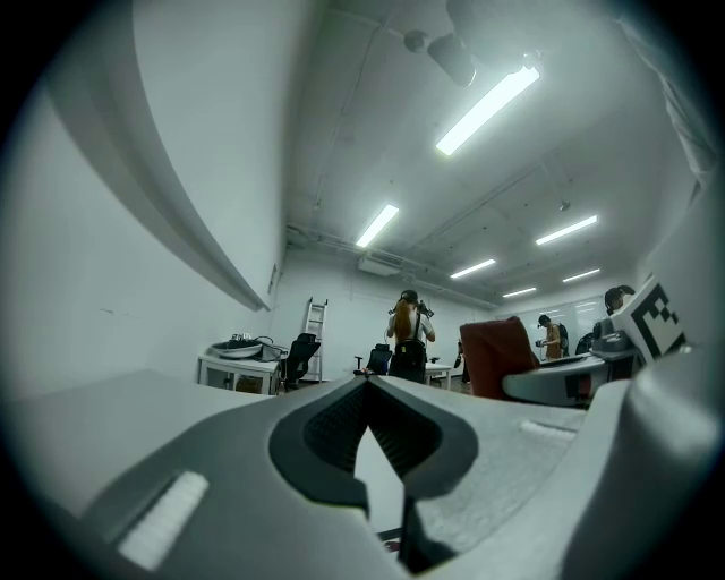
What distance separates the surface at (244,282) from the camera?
1.46m
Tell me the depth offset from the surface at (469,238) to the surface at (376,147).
-1.73m
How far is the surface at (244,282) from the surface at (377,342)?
3.17m
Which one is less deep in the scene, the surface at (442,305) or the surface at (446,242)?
the surface at (446,242)
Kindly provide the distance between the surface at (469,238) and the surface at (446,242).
0.54m
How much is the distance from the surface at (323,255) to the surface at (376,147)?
2.61m
